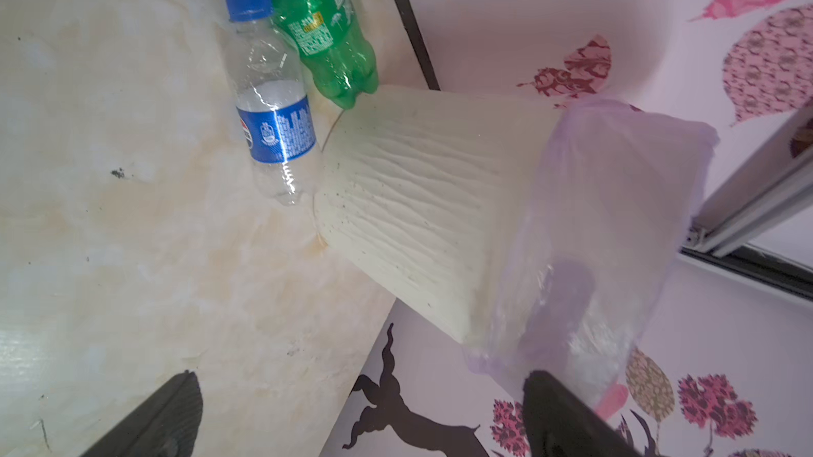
Break down the path from the hand to the green bottle near 318,21 into its three gripper-frame parts. Answer in cm.
In the end effector's own frame, reaching the green bottle near 318,21 takes a move of 2.6 centimeters to the left, 8.2 centimeters up and 21.9 centimeters forward.
